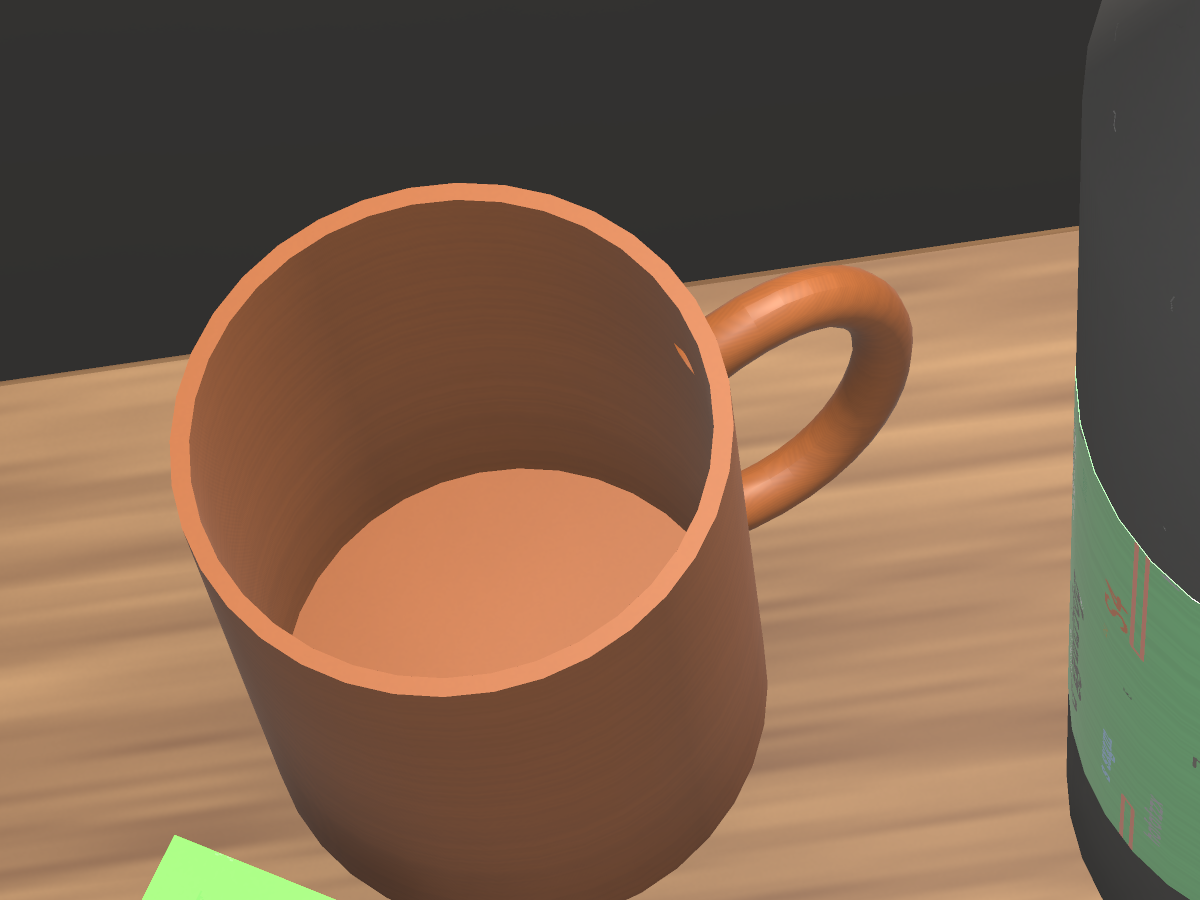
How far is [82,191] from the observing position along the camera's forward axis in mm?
1211

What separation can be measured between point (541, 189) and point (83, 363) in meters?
0.148

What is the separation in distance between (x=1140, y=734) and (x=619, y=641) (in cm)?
7.8

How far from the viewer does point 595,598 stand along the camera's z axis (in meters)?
0.805

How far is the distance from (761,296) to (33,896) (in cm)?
17.0

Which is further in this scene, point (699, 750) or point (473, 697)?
point (699, 750)

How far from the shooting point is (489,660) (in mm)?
802

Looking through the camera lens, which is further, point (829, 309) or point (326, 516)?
point (326, 516)

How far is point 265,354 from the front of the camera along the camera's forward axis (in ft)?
2.426

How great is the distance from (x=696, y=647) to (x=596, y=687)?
2.6 cm

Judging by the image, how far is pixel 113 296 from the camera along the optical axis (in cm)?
126.5

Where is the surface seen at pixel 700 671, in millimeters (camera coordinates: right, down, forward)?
(16, 35, 732)

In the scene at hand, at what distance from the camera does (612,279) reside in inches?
28.89

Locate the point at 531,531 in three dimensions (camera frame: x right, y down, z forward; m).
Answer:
(-0.012, 0.014, 0.812)

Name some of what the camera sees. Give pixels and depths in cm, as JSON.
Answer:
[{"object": "mug", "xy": [498, 522], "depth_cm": 81.3}]

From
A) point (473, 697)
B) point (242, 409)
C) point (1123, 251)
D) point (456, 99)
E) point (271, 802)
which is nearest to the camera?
point (1123, 251)

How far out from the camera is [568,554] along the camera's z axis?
2.655 ft

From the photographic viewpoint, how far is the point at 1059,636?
80.0 centimetres
